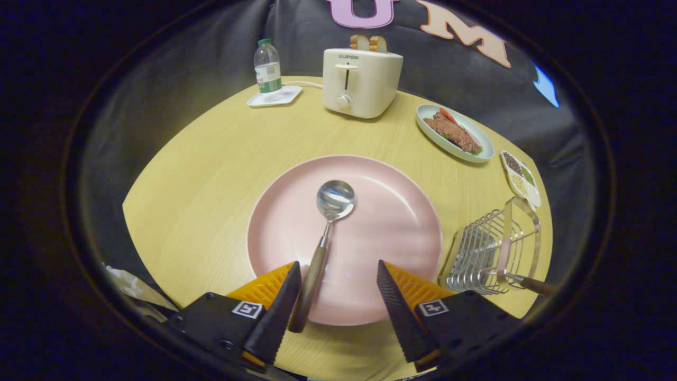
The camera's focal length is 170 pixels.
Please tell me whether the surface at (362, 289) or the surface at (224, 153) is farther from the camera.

the surface at (224, 153)

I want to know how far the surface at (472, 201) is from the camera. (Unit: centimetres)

approximately 22.2 cm

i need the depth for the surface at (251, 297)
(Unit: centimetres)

approximately 7.8 cm

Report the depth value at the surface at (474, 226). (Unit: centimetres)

approximately 15.9 cm

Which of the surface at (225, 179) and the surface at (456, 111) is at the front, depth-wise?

the surface at (225, 179)

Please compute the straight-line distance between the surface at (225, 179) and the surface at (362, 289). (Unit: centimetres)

approximately 26.1 cm

